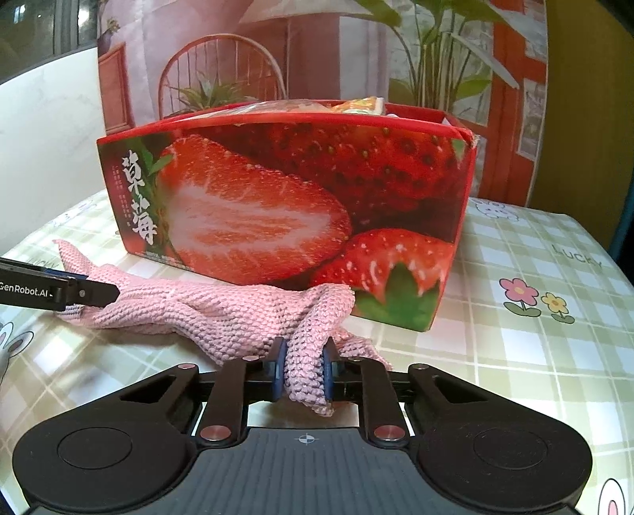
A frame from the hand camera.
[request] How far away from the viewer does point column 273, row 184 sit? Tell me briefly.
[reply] From the viewpoint of this photo, point column 273, row 184 is 17.1 centimetres away.
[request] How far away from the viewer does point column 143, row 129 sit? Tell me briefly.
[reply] From the viewpoint of this photo, point column 143, row 129 is 18.5 centimetres away.
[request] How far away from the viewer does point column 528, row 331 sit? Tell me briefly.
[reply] From the viewpoint of this photo, point column 528, row 331 is 17.6 centimetres away.
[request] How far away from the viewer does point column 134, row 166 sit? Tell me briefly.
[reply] From the viewpoint of this photo, point column 134, row 166 is 21.1 centimetres away.
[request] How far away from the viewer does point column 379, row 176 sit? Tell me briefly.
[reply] From the viewpoint of this photo, point column 379, row 176 is 14.2 centimetres away.
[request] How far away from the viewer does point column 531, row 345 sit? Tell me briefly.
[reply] From the viewpoint of this photo, point column 531, row 345 is 16.5 centimetres away.
